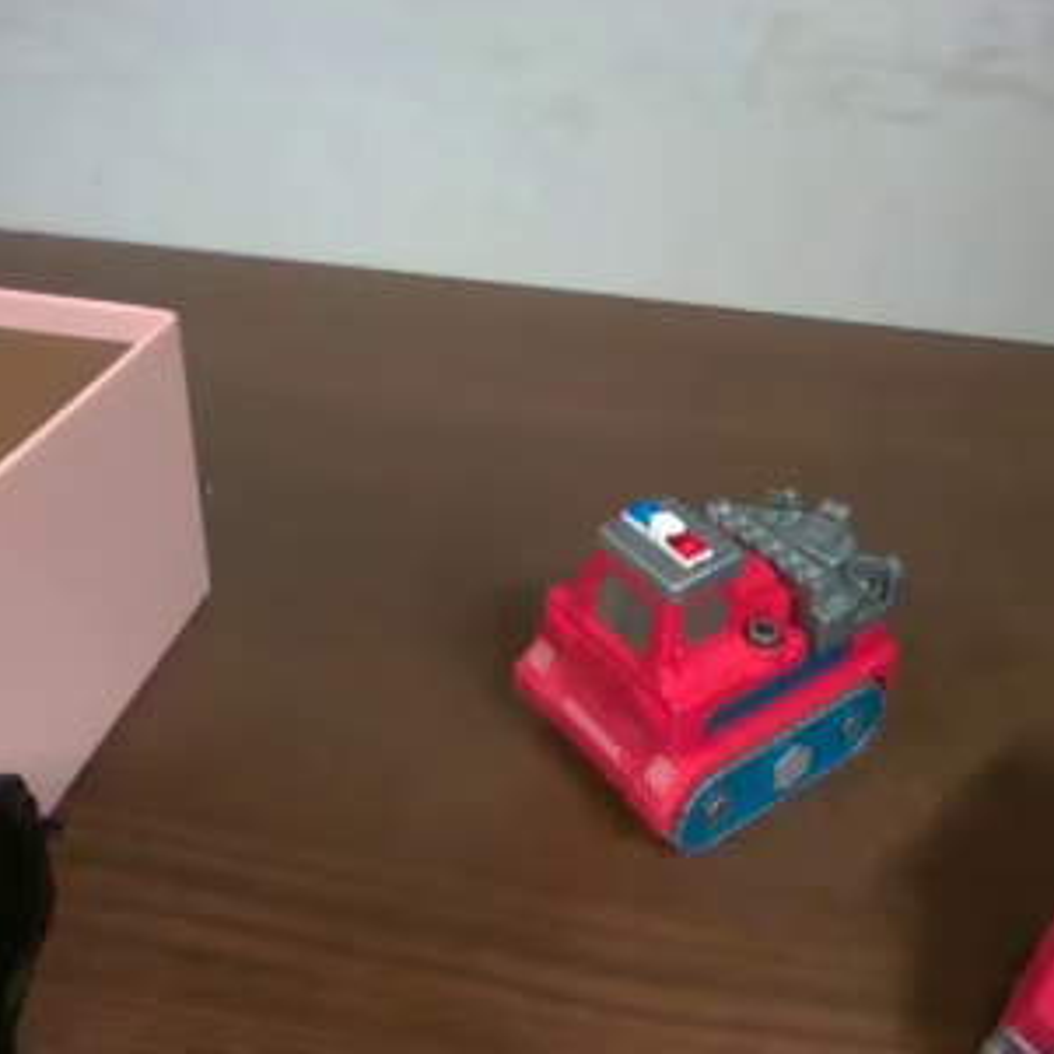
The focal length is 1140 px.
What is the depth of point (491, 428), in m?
0.49
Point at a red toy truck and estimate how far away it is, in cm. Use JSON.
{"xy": [712, 656], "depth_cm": 28.8}
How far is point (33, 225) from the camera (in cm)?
65.0
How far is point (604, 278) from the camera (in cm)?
62.4
